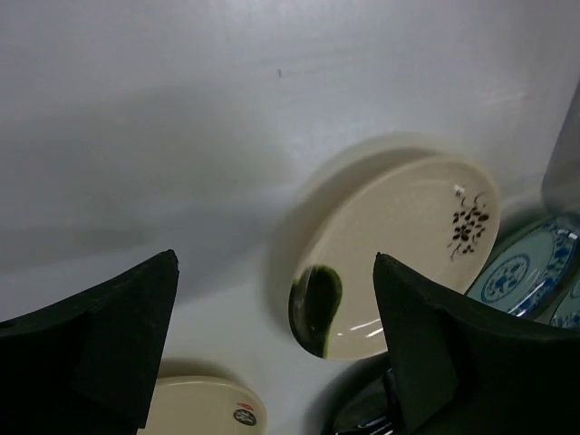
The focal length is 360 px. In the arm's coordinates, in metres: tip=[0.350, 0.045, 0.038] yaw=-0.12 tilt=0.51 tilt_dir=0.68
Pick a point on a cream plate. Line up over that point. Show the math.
Cream plate: at (428, 213)
Spot straight below the gripper: (255, 224)
Offset right in the picture ~ 0.112 m
Offset up in the picture ~ -0.019 m (measured in the arm's xy plane; from this camera angle, the point appears above the landing spot)
Picture right, in the arm's axes = (cos(yaw), sin(yaw)) = (cos(-0.12), sin(-0.12)) = (0.993, -0.120)
Picture up, in the arm's axes = (-sin(yaw), cos(yaw)) = (0.120, 0.993)
Move = offset right * picture right + offset up * picture up = 0.112 * (0.993, -0.120) + (-0.019) * (0.120, 0.993) = (0.109, -0.032) m
Goal = tip + move = (0.350, 0.045) + (0.109, -0.032) = (0.459, 0.013) m
Length of the move = sqrt(0.109**2 + (-0.032)**2) = 0.114 m
Lined up before moving (within 0.02 m)? 0.114 >= 0.02, so no
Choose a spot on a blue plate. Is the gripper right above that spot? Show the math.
Blue plate: at (528, 271)
Spot straight below the gripper: (255, 224)
Offset right in the picture ~ 0.252 m
Offset up in the picture ~ -0.112 m
Picture right, in the arm's axes = (cos(yaw), sin(yaw)) = (cos(-0.12), sin(-0.12)) = (0.993, -0.120)
Picture up, in the arm's axes = (-sin(yaw), cos(yaw)) = (0.120, 0.993)
Move = offset right * picture right + offset up * picture up = 0.252 * (0.993, -0.120) + (-0.112) * (0.120, 0.993) = (0.237, -0.141) m
Goal = tip + move = (0.350, 0.045) + (0.237, -0.141) = (0.587, -0.096) m
Length of the move = sqrt(0.237**2 + (-0.141)**2) = 0.276 m
Lined up (within 0.02 m)? 0.276 >= 0.02, so no
